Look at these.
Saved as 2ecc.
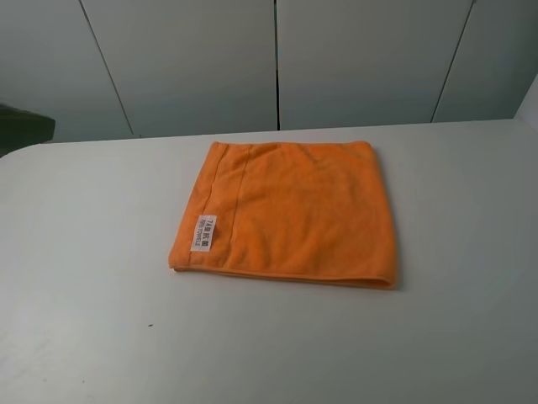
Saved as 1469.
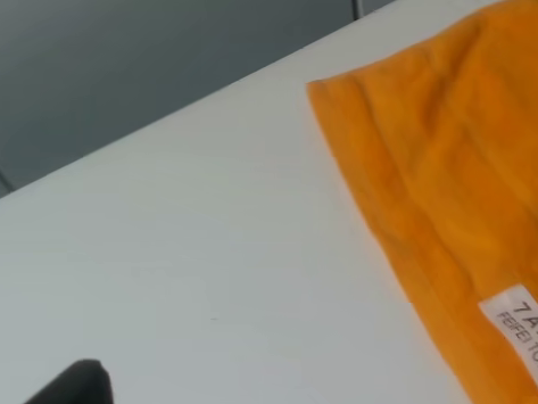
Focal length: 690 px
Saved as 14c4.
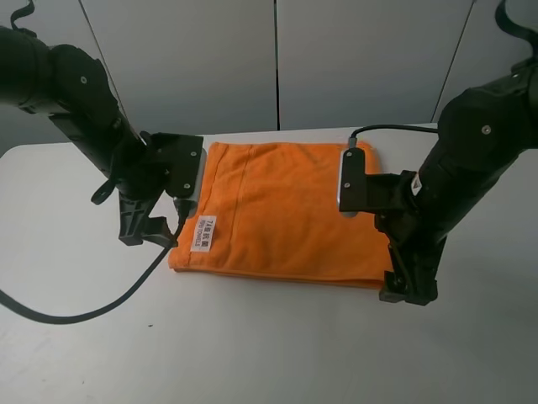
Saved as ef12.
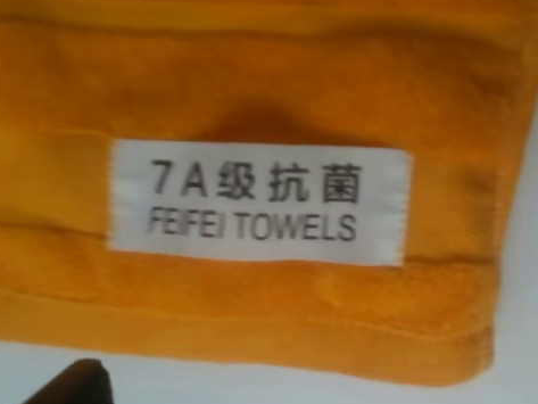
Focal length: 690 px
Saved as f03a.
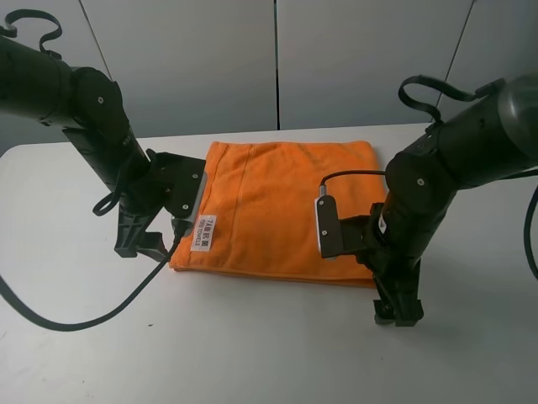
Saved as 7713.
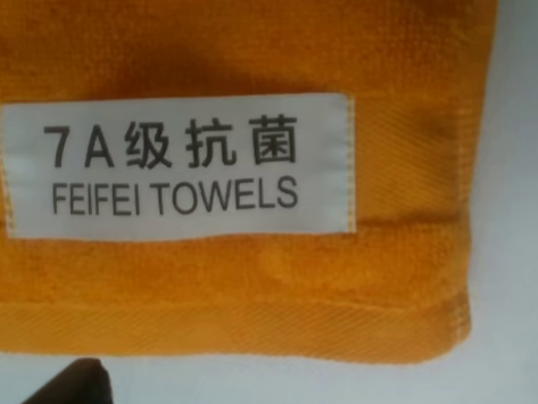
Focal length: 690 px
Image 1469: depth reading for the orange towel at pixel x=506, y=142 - 45.4 centimeters
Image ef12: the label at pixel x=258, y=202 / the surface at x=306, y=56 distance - 3.9 centimeters
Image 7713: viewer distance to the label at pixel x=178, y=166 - 14.9 centimeters
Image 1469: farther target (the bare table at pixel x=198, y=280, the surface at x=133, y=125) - the surface at x=133, y=125
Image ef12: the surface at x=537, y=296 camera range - 18.4 centimeters
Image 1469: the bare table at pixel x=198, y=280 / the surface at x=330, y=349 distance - 10.1 centimeters
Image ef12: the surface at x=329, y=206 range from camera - 17.5 centimeters
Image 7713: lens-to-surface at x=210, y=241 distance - 15.5 centimeters
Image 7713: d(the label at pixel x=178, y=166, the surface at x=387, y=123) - 4.5 centimeters
